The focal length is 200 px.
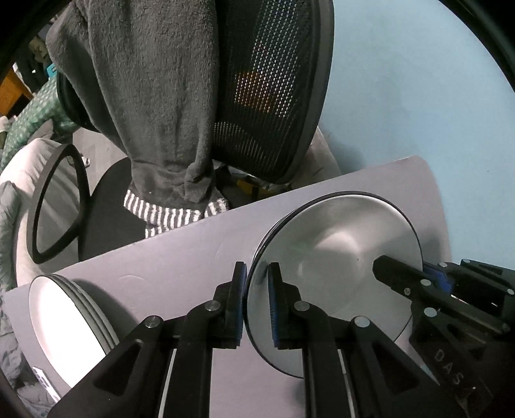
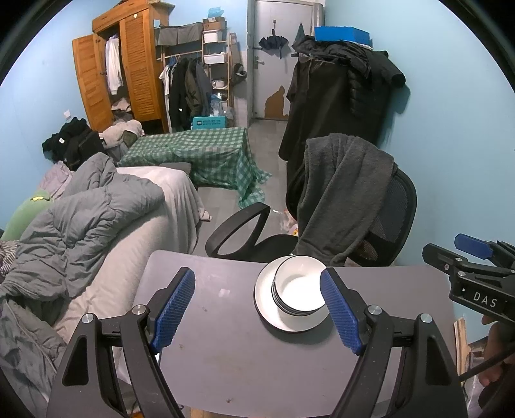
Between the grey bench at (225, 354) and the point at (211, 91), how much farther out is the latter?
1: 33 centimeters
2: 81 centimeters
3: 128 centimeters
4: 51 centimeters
3

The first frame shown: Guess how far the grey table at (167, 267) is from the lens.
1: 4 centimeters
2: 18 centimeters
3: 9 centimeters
2

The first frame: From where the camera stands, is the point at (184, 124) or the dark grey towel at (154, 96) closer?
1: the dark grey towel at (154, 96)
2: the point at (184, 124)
1

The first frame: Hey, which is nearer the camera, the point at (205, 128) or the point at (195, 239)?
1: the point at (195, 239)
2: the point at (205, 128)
1

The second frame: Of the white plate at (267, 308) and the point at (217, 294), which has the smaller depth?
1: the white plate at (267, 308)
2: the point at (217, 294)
1

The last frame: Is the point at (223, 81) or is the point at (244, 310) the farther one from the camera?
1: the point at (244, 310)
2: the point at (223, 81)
2

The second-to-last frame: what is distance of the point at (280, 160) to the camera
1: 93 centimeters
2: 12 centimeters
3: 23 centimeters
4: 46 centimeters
3

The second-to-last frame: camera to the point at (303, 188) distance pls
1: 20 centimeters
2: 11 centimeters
1

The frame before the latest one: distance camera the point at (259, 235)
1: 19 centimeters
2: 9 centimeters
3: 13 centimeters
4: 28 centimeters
1

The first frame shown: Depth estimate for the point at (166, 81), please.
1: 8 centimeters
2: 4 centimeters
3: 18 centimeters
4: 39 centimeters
3

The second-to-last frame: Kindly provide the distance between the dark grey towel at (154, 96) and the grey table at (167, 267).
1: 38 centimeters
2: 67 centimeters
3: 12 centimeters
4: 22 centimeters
4

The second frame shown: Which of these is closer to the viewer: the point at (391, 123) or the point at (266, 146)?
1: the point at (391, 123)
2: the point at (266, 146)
1

